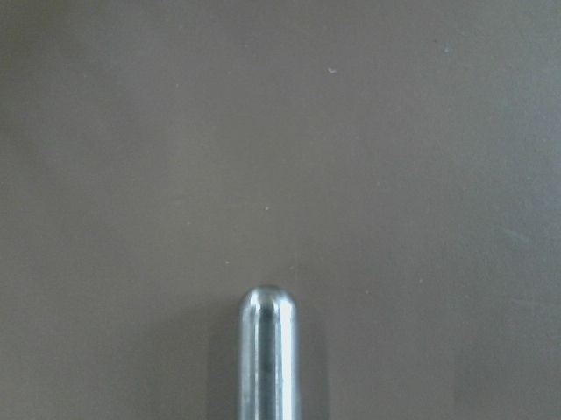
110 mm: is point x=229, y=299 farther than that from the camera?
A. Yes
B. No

A.

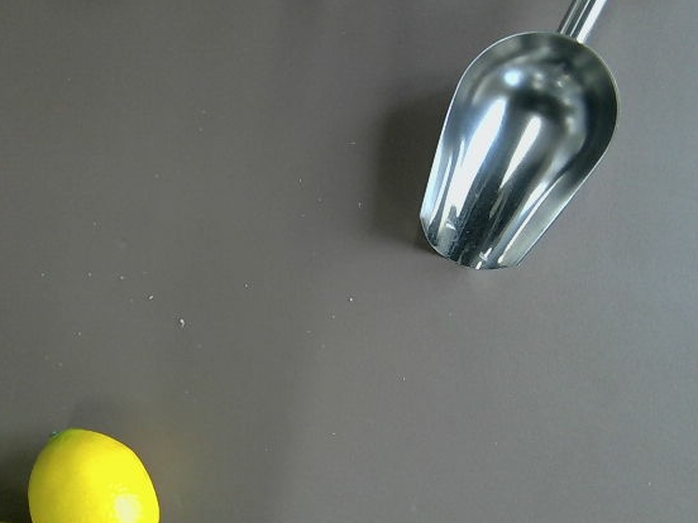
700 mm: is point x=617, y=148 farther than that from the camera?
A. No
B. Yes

A.

